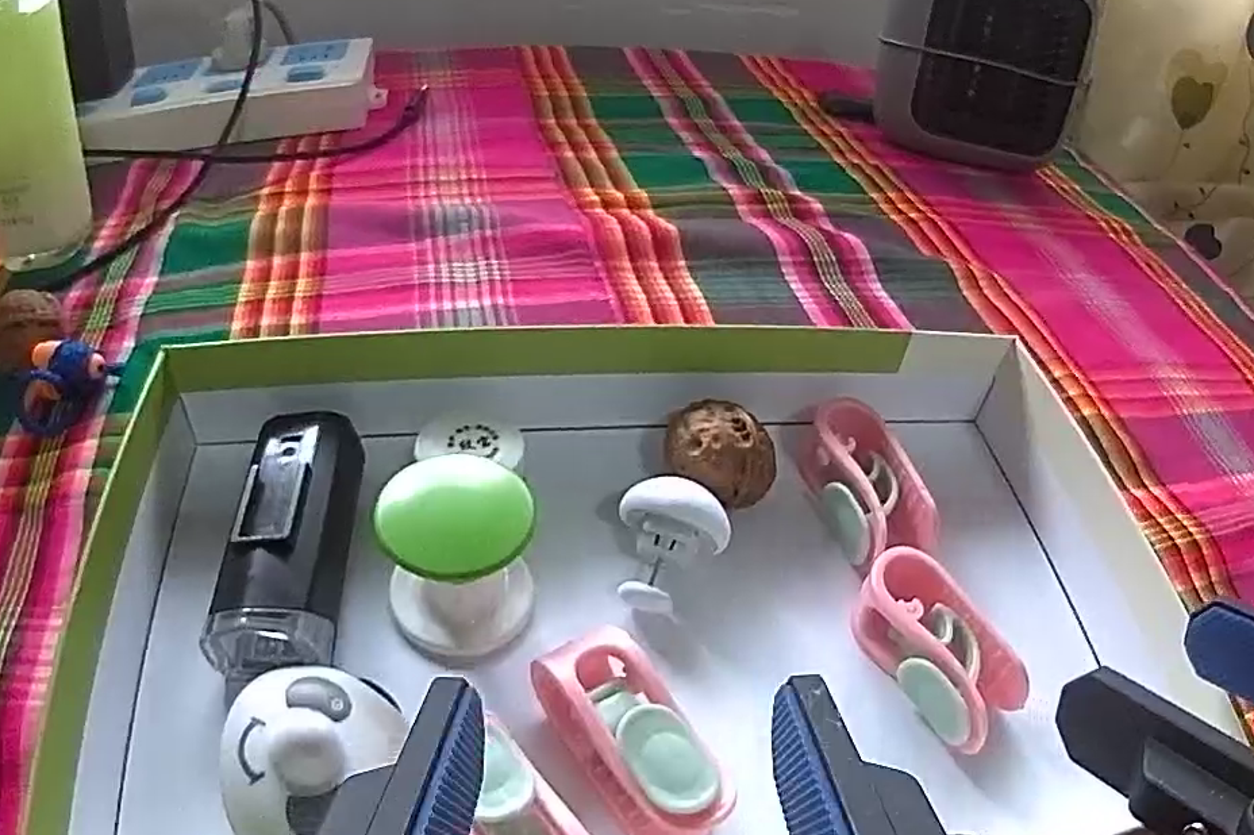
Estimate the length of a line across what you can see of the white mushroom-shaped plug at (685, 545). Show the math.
Physical size ≈ 2.1 cm
Endpoints: (633, 545), (725, 546)
Size in the image = √((725 − 633)² + (546 − 545)²) = 92 px
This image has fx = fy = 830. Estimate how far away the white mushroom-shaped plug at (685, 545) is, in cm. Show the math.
Depth = focal length × physical size ÷ size in the image = 830 × 2.1 ÷ 92 = 18.9 cm
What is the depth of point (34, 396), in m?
0.212
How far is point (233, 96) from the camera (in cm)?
33.1
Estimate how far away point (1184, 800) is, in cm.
9.7
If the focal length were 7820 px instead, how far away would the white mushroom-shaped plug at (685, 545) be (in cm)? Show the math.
Depth = focal length × physical size ÷ size in the image = 7820 × 2.1 ÷ 92 = 178.5 cm
